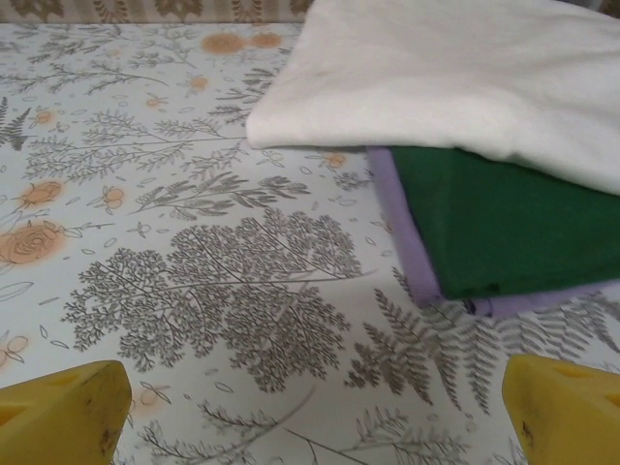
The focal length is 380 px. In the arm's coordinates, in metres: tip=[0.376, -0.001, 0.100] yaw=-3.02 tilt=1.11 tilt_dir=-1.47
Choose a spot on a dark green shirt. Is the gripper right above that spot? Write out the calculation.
Dark green shirt: pixel (513, 223)
Where the gripper would land: (310, 441)
Error right in the picture ~ 0.110 m
Error up in the picture ~ 0.097 m
Picture right, in the arm's axes = (cos(yaw), sin(yaw)) = (cos(-3.02), sin(-3.02)) = (-0.993, -0.121)
Picture up, in the arm's axes = (-sin(yaw), cos(yaw)) = (0.121, -0.993)
Move = error right * picture right + error up * picture up = 0.110 * (-0.993, -0.121) + 0.097 * (0.121, -0.993) = (-0.097, -0.110) m
New position = tip + move = (0.376, -0.001) + (-0.097, -0.110) = (0.279, -0.111) m
Length of the move = sqrt((-0.097)**2 + (-0.110)**2) = 0.147 m
Lined up (within 0.02 m)? 0.147 >= 0.02, so no
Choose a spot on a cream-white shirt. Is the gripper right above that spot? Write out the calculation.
Cream-white shirt: pixel (455, 77)
Where the gripper would land: (310, 441)
Error right in the picture ~ 0.083 m
Error up in the picture ~ 0.171 m
Picture right, in the arm's axes = (cos(yaw), sin(yaw)) = (cos(-3.02), sin(-3.02)) = (-0.993, -0.121)
Picture up, in the arm's axes = (-sin(yaw), cos(yaw)) = (0.121, -0.993)
Move = error right * picture right + error up * picture up = 0.083 * (-0.993, -0.121) + 0.171 * (0.121, -0.993) = (-0.062, -0.180) m
New position = tip + move = (0.376, -0.001) + (-0.062, -0.180) = (0.314, -0.181) m
Length of the move = sqrt((-0.062)**2 + (-0.180)**2) = 0.190 m
Lined up (within 0.02 m)? 0.190 >= 0.02, so no
